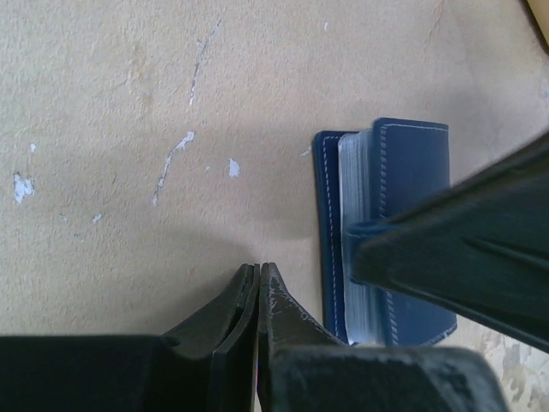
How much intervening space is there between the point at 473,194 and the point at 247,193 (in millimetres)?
83

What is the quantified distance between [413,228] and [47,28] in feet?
0.424

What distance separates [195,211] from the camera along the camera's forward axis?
140mm

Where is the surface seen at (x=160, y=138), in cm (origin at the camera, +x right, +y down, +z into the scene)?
(-4.1, -2.4, 13.3)

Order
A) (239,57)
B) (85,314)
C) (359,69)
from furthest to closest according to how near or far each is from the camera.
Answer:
(359,69) → (239,57) → (85,314)

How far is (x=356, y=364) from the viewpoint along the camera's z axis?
1.24 inches

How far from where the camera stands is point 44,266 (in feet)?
0.380

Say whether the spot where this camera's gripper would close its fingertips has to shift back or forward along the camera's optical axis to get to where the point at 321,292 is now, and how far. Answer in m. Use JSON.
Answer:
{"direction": "forward", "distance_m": 0.025}

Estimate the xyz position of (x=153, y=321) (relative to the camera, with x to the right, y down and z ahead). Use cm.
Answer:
(-4.4, 4.2, 13.4)

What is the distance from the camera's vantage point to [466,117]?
22.8 cm

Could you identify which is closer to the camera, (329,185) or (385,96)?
(329,185)

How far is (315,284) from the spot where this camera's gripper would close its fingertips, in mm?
36

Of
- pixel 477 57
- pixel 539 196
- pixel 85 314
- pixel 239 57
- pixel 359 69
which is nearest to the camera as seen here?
pixel 539 196

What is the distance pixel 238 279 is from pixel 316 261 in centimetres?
6.1

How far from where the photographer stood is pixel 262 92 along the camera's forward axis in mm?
154

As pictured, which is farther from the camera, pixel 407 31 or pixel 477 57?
pixel 477 57

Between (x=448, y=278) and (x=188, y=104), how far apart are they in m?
0.108

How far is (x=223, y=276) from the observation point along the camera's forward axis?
0.484 ft

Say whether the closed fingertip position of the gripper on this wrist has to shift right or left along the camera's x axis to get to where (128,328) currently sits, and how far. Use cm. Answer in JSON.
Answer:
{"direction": "left", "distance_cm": 4.6}

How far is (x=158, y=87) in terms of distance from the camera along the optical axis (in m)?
0.132

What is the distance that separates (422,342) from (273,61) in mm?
139

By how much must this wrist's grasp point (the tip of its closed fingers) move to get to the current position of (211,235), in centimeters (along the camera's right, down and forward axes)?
(-1.9, -1.5, -0.4)

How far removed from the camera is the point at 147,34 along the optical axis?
0.130 metres

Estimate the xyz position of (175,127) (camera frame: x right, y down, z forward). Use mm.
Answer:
(-36, -29, 136)

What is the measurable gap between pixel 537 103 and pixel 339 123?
0.198 metres

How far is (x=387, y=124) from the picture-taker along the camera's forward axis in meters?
0.149
